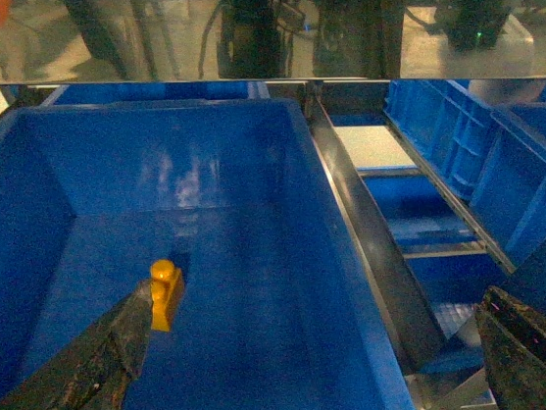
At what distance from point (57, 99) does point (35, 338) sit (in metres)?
0.389

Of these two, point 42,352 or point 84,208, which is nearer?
point 42,352

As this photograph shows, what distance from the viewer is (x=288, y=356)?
425 mm

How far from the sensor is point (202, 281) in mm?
498

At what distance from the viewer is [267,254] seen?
0.534 m

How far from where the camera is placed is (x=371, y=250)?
1.877 ft

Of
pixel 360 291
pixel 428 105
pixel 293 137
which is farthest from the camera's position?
pixel 428 105

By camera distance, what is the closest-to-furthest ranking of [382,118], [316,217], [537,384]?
[537,384] < [316,217] < [382,118]

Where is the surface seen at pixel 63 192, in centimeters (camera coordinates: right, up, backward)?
(-29.4, 1.7, -55.4)

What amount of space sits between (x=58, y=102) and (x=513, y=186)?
27.43 inches

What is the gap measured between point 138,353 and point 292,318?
38.8cm

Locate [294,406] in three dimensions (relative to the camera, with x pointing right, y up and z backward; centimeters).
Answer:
(2.1, -20.1, -38.5)

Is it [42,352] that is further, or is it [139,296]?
[42,352]

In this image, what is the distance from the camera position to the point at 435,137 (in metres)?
0.739

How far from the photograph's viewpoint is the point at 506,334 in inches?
3.40

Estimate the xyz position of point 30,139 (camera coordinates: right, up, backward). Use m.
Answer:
(-0.297, 0.080, -0.487)

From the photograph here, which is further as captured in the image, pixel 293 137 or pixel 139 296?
pixel 293 137

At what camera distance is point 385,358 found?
0.806 ft

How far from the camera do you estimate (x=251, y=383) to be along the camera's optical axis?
1.323 ft

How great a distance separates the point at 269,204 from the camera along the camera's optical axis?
1.998 ft

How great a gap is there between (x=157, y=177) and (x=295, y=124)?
0.707 ft

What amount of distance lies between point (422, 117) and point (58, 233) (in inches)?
26.58
